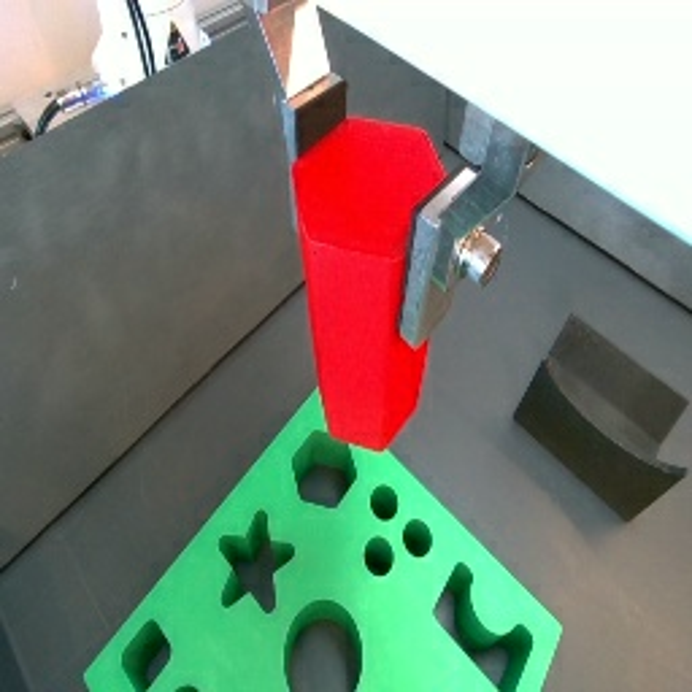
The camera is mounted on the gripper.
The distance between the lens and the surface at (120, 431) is 392 millimeters.
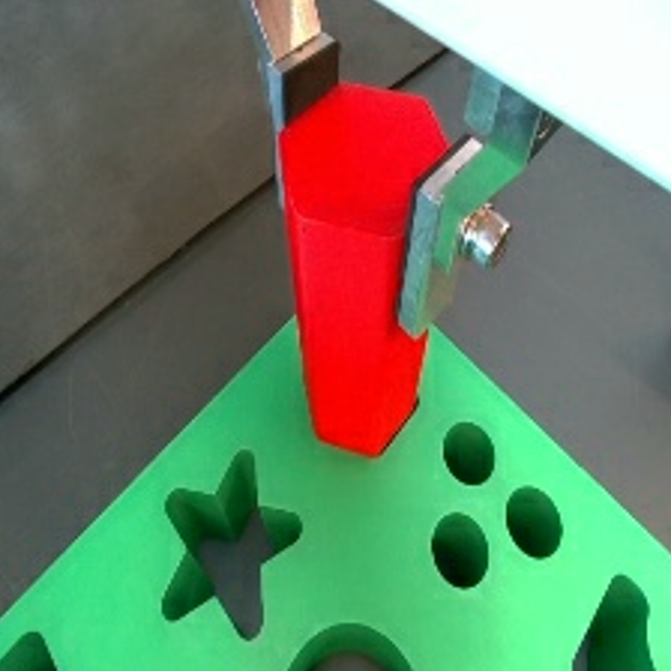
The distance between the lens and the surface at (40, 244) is 275 millimeters.
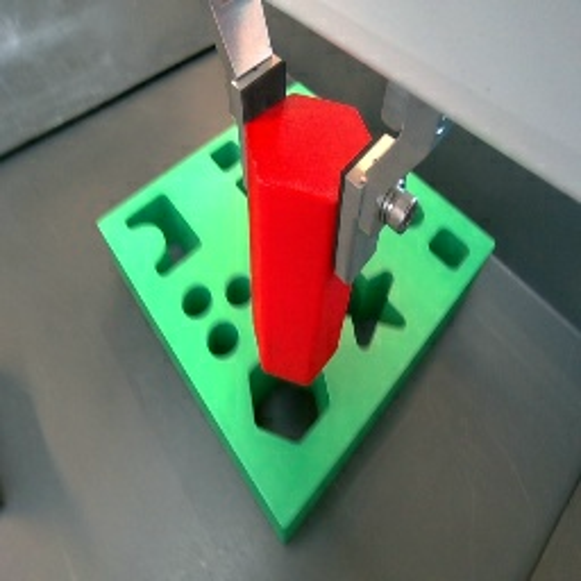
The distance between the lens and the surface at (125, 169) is 389 millimeters.
